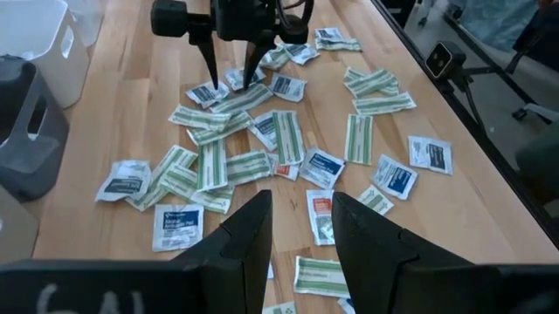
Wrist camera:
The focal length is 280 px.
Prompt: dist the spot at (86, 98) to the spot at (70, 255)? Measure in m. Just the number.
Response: 0.22

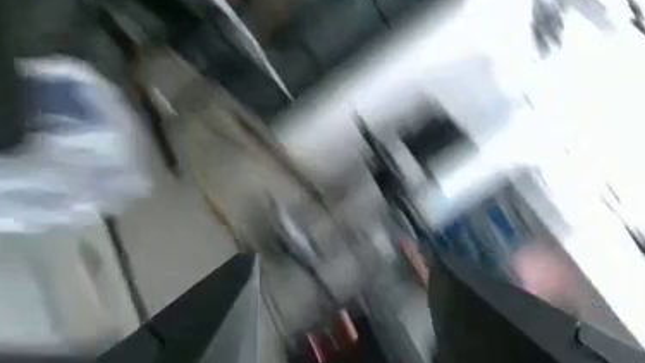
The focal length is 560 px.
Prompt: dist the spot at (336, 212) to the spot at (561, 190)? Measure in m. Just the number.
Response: 1.49

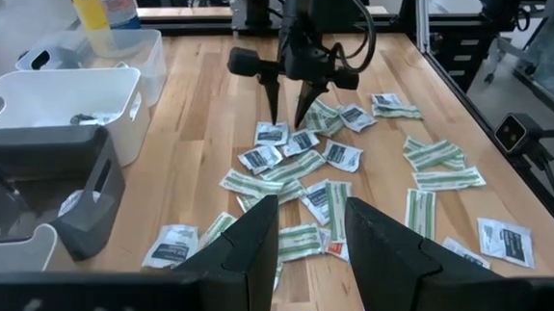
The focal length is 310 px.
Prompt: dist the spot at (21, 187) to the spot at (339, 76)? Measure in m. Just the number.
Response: 0.45

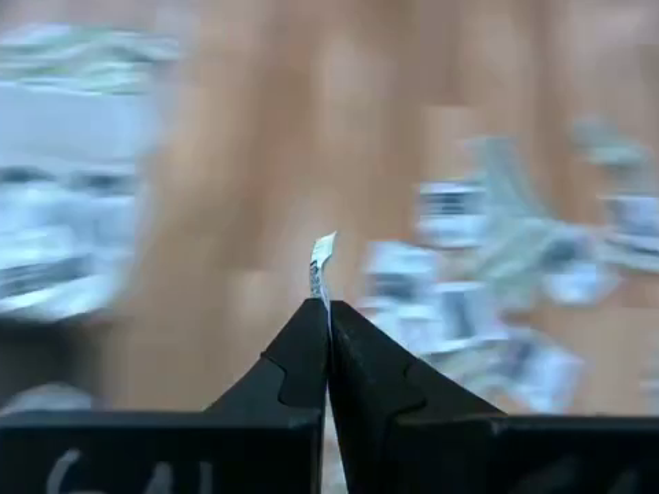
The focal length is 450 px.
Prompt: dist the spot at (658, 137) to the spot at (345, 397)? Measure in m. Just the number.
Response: 0.48

